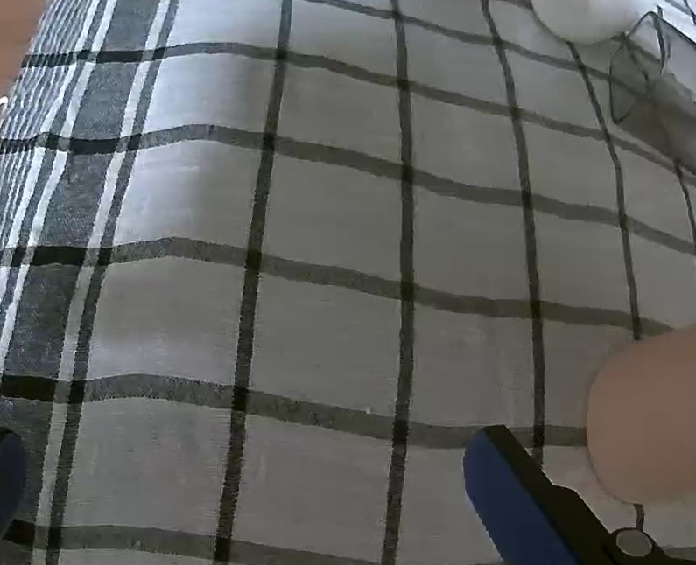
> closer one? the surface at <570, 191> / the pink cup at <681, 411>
Weighing the surface at <570, 191> against the pink cup at <681, 411> for camera distance, the nearer is the pink cup at <681, 411>.
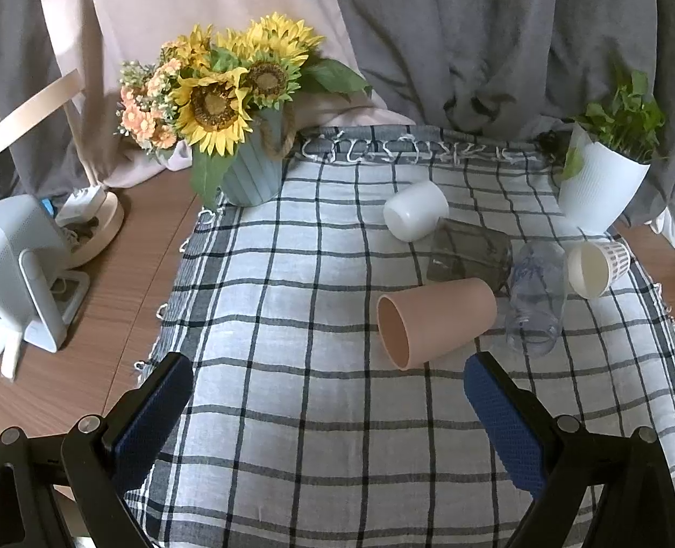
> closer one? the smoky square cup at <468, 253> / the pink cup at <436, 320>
Weighing the smoky square cup at <468, 253> against the pink cup at <436, 320> for camera distance, the nearer is the pink cup.
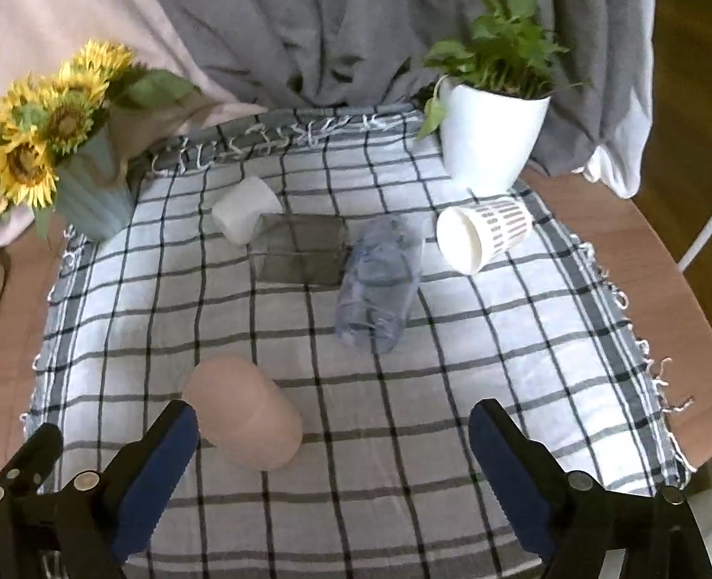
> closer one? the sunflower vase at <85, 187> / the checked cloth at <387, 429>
Weighing the sunflower vase at <85, 187> against the checked cloth at <387, 429> for camera distance, the nearer is the checked cloth.
